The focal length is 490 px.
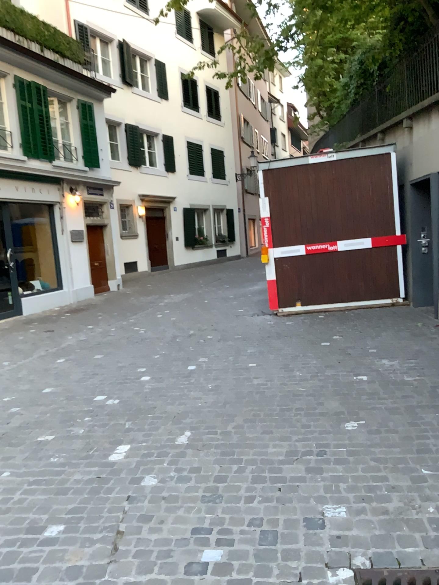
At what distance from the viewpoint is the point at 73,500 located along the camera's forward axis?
264 cm

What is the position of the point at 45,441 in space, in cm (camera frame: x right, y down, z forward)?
(-126, 113, 356)

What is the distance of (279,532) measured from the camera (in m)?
2.21

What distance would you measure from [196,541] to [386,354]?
3.27 metres

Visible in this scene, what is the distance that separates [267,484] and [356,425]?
3.14ft

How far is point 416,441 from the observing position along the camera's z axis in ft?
9.75

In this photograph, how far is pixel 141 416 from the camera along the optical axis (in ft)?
12.8

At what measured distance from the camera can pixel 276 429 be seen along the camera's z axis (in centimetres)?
335

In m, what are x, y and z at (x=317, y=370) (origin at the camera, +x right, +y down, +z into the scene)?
(0.96, 0.81, 4.68)

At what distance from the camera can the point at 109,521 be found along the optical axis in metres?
2.41

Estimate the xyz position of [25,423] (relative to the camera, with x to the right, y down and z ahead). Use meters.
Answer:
(-1.59, 1.12, 4.00)

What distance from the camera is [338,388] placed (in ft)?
13.4

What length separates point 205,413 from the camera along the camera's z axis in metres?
3.81

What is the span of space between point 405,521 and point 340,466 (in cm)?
55

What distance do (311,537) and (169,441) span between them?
1383 millimetres

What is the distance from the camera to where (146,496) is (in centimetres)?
262
